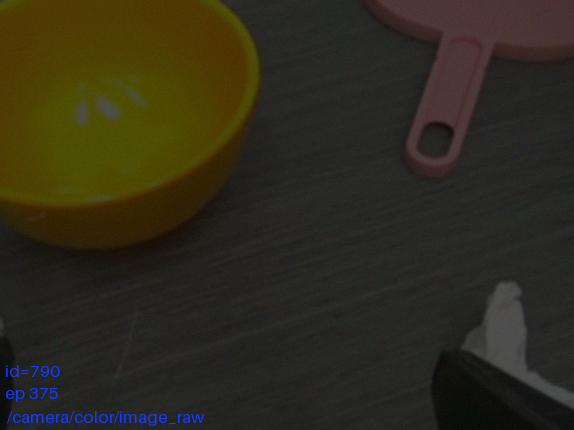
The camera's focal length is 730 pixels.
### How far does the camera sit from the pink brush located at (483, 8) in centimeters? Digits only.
34.5

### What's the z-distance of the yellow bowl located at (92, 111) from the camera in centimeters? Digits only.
28.4

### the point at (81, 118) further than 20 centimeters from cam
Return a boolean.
True

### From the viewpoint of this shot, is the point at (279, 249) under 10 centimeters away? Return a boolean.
False

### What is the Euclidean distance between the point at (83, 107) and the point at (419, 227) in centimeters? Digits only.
13.6

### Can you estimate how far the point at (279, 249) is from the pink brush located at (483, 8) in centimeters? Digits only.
15.9

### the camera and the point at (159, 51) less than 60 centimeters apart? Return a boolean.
True

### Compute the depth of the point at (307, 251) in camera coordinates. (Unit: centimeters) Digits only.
26.7

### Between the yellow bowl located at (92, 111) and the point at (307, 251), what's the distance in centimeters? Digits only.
10.0

